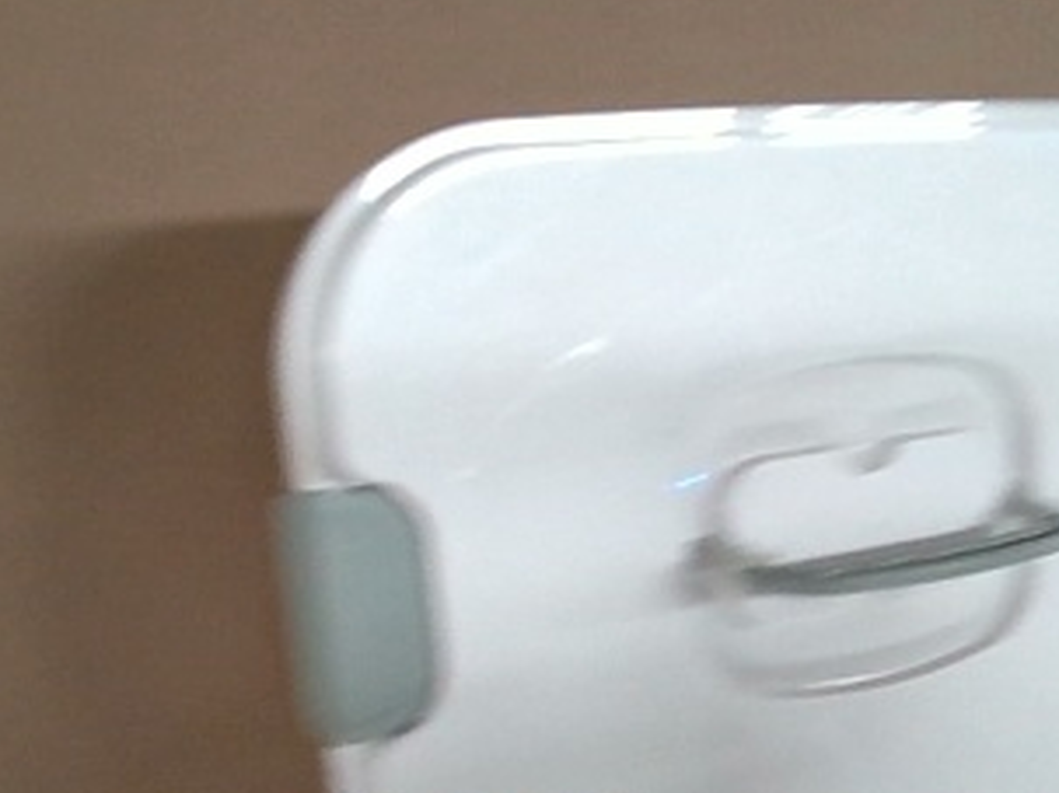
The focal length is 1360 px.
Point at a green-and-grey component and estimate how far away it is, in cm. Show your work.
Position in the image: (351, 557)
Opposite edges: (344, 490), (370, 737)
Span in the image = √((370 − 344)² + (737 − 490)²) = 248 px
True span ≈ 6.2 cm
Distance = focal length × true span / span in the image = 1360 × 6.2 / 248 = 34.0 cm
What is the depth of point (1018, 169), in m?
0.401
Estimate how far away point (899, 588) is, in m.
0.404
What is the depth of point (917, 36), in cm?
55.5
